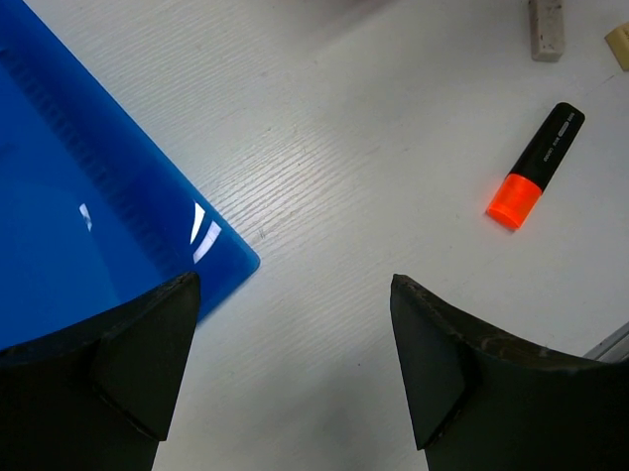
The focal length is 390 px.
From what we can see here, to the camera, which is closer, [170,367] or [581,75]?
[170,367]

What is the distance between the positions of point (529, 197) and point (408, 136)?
0.316ft

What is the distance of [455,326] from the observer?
0.092 m

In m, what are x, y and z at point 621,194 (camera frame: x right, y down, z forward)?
(0.234, -0.031, 0.298)

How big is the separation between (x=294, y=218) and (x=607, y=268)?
23.6 cm

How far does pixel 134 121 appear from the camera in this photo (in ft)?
0.923

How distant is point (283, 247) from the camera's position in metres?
0.277

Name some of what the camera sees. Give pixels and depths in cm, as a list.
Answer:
- small grey eraser block (546, 27): 30.2 cm
- wide flat white table (345, 146): 29.0 cm
- glossy blue plastic folder (66, 194): 25.6 cm
- orange cap (514, 201): 27.7 cm

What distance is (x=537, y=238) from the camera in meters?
0.290

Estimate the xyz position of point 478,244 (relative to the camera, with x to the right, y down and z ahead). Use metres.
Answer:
(0.120, 0.007, 0.287)

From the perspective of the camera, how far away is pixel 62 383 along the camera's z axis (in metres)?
0.067

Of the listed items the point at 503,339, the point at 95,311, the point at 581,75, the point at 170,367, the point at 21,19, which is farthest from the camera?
the point at 581,75

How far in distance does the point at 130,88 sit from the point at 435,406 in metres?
0.294

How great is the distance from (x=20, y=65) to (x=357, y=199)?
0.251 metres

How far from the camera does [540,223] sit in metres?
0.292

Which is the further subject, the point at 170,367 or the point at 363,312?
the point at 363,312

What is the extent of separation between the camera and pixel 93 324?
0.092 m

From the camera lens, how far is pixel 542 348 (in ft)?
0.259
